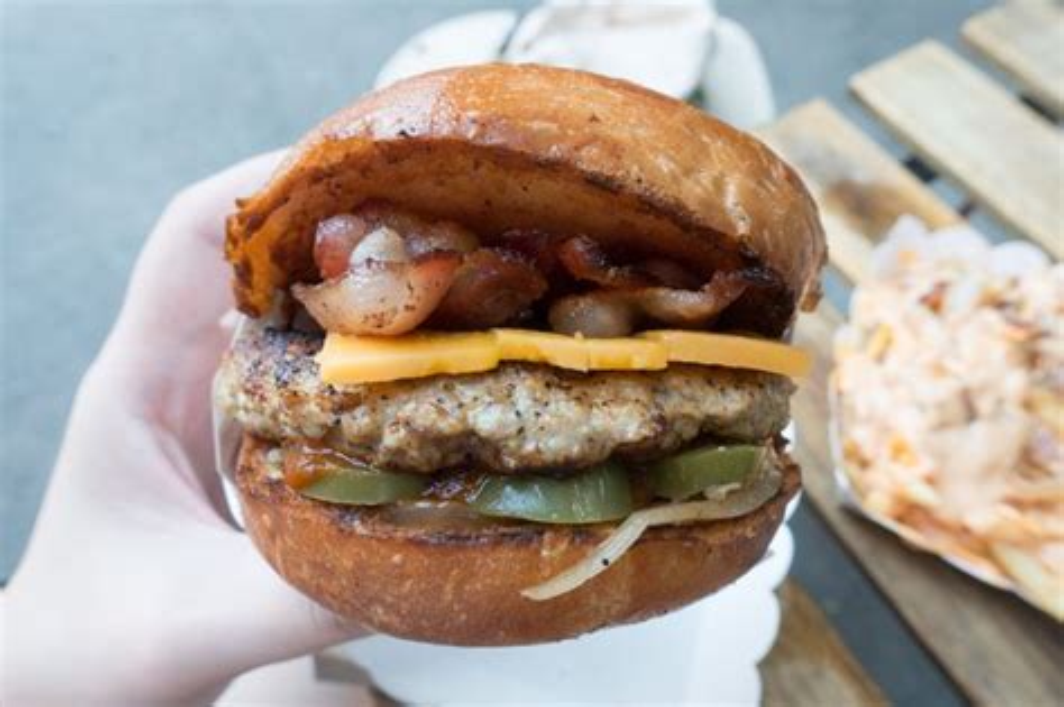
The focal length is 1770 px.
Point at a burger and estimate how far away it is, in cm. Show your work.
Pixel: (515, 353)
Edges: (245, 515), (802, 187)
Size in the image = sqrt((802 - 245)**2 + (515 - 187)**2) = 646 px
Real size ~ 11.3 cm
Distance from the camera = focal length * real size / size in the image = 1770 * 11.3 / 646 = 31.0 cm
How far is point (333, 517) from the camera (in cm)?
31.0
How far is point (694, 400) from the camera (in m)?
0.311
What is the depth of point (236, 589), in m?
0.354
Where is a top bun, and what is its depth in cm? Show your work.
Pixel: (542, 178)
Edges: (241, 200), (806, 191)
Size in the image = sqrt((806 - 241)**2 + (200 - 191)**2) = 565 px
Real size ~ 9.7 cm
Distance from the camera = focal length * real size / size in the image = 1770 * 9.7 / 565 = 30.4 cm
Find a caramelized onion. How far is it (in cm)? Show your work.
Pixel: (652, 519)
Edges: (521, 593), (780, 474)
Size in the image = sqrt((780 - 521)**2 + (593 - 474)**2) = 285 px
Real size ~ 5.0 cm
Distance from the camera = focal length * real size / size in the image = 1770 * 5.0 / 285 = 31.1 cm
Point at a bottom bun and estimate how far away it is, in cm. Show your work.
Pixel: (488, 566)
Edges: (259, 548), (739, 575)
Size in the image = sqrt((739 - 259)**2 + (575 - 548)**2) = 481 px
Real size ~ 8.5 cm
Distance from the camera = focal length * real size / size in the image = 1770 * 8.5 / 481 = 31.3 cm
